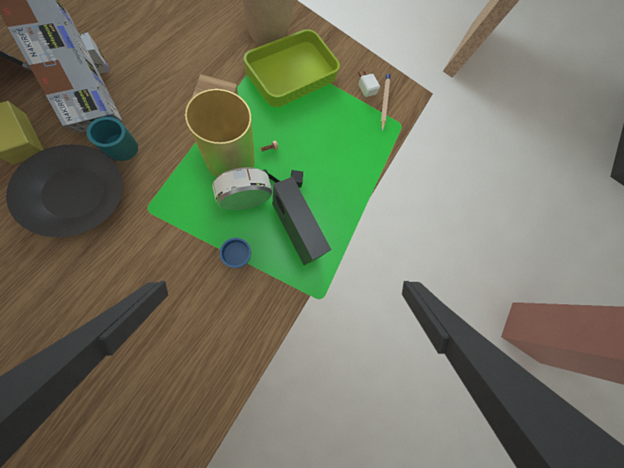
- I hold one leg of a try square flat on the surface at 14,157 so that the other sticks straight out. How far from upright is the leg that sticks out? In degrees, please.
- 90 deg
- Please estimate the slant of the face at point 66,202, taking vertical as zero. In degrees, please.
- 90 deg
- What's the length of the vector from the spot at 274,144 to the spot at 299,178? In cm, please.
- 8.0 centimetres
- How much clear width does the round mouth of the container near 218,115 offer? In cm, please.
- 7.9 centimetres
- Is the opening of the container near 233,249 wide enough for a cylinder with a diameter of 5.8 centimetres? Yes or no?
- no
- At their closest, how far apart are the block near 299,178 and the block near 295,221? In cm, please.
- 2.1 centimetres
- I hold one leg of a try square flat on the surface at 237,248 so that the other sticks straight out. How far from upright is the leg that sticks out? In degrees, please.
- 1 deg
